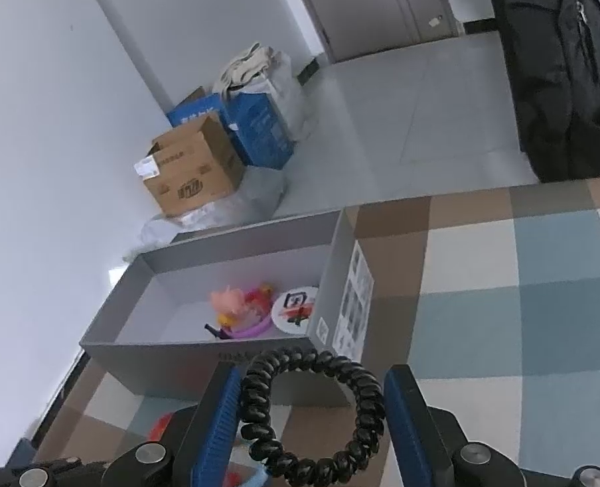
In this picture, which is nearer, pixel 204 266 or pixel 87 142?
pixel 204 266

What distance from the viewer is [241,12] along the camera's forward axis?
180.5 cm

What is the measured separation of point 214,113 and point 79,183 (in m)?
0.465

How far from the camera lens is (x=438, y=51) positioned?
1.929 metres

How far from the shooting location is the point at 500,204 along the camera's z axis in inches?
10.69

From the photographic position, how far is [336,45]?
7.722 feet

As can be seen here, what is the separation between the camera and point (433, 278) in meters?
0.249

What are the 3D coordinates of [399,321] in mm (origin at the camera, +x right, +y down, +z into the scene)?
(59, 46, 237)

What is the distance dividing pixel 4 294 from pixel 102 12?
3.067 ft

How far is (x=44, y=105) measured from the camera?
0.950 metres

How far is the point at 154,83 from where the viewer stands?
134.5 cm

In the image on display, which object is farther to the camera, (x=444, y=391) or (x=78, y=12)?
(x=78, y=12)

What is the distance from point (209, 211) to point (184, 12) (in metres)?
0.945

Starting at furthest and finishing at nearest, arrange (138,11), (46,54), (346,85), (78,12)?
(346,85) > (138,11) > (78,12) > (46,54)

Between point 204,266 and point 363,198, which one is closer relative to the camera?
point 204,266

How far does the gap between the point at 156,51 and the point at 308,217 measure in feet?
4.626

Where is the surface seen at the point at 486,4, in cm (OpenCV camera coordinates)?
(102.2, -135.7, 183.8)

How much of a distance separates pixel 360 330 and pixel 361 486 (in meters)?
0.090

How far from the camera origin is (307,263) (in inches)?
10.71

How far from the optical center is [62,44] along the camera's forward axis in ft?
3.219

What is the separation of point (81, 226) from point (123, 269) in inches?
6.92

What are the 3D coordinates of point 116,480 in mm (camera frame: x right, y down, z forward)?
(-36, 45, 64)

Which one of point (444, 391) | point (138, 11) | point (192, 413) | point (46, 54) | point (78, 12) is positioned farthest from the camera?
point (138, 11)
